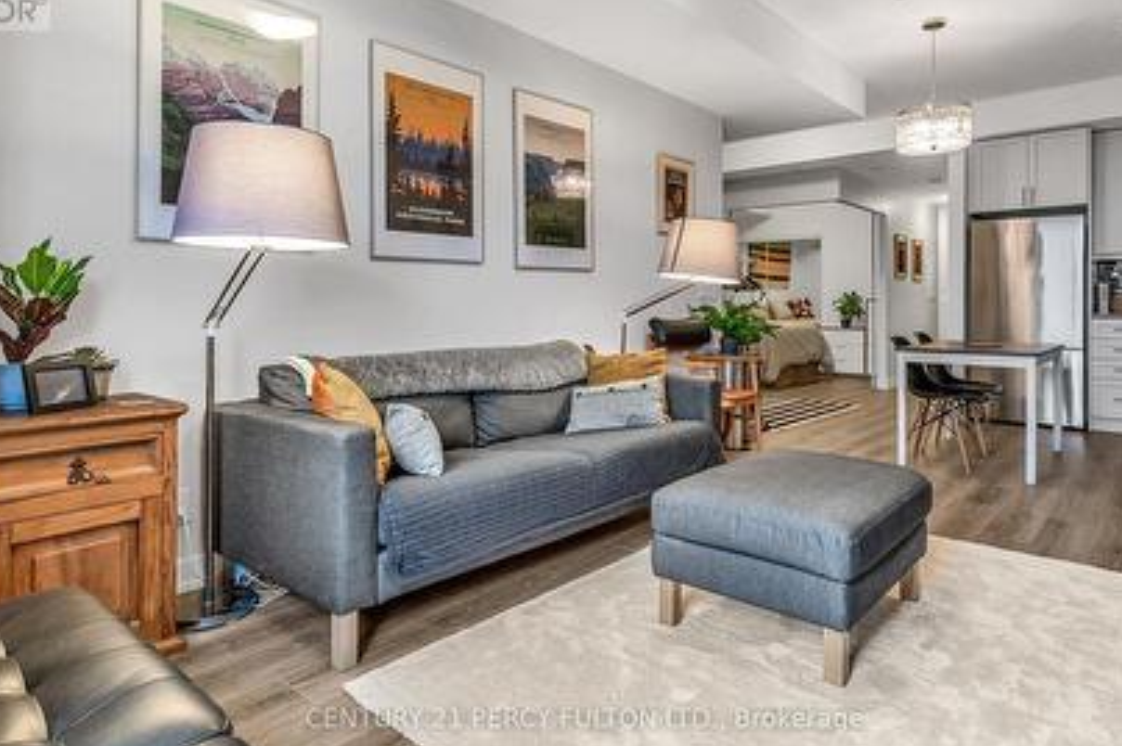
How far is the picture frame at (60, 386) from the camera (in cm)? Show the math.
Opposite edges: (25, 386), (94, 386)
Actual span ≈ 19.3 cm
Span in the image = 94 − 25 = 69 px
Focal length ≈ 710 px
Depth = focal length × actual span / span in the image = 710 × 19.3 / 69 = 198.6 cm
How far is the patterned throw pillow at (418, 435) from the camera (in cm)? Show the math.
Opposite edges: (405, 402), (420, 476)
Actual span ≈ 26.3 cm
Span in the image = √((420 − 405)² + (476 − 402)²) = 76 px
Depth = focal length × actual span / span in the image = 710 × 26.3 / 76 = 245.7 cm
